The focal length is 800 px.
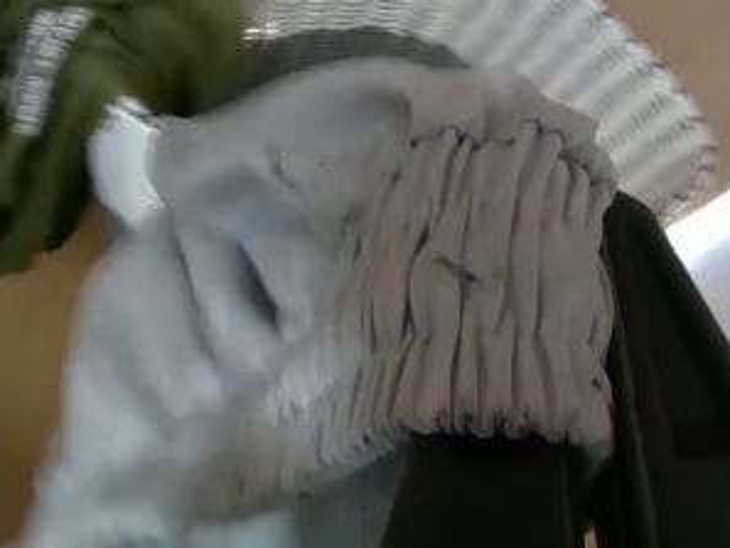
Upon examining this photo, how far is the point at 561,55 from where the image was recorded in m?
0.773

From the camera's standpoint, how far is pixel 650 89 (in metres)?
0.718

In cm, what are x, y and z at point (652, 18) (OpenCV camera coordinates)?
(35.1, -31.3, 93.1)

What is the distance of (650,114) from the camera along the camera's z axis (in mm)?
735

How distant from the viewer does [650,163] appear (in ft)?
2.454

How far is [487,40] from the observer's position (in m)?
0.796

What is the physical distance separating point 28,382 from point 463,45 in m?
0.521

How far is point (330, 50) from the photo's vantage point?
2.473ft

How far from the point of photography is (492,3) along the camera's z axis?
769 mm

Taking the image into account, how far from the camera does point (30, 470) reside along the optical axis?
0.780m

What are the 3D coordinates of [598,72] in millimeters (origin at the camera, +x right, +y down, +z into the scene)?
(227, -196, 752)

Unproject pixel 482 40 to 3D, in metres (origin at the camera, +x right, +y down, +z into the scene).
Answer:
(0.120, -0.235, 0.797)

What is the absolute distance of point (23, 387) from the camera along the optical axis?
79.9 centimetres
